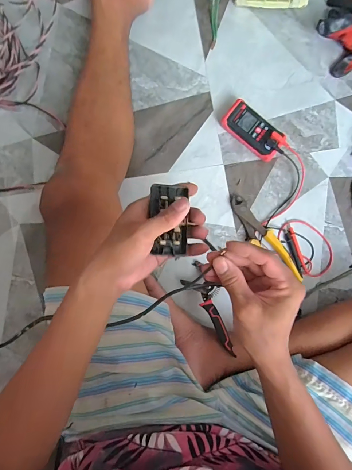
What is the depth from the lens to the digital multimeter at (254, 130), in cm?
54.5
